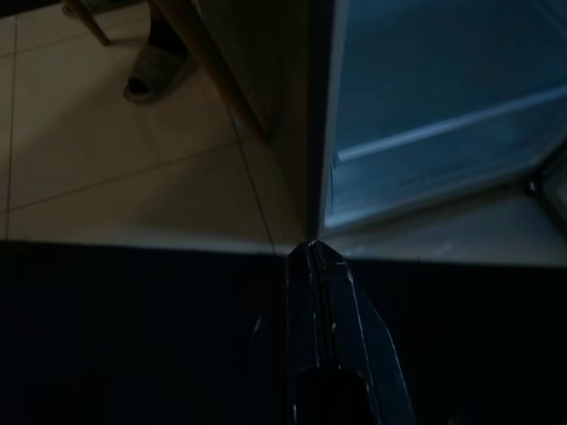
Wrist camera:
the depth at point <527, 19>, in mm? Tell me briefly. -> About 615 mm.
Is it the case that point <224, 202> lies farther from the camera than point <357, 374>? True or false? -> true
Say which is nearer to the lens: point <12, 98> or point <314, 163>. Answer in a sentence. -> Point <314, 163> is in front.
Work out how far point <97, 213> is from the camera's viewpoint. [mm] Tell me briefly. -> Close to 849 mm.
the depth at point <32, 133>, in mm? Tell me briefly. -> Somewhere near 953 mm.
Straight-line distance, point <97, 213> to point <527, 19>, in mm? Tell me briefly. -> Estimated: 934 mm.
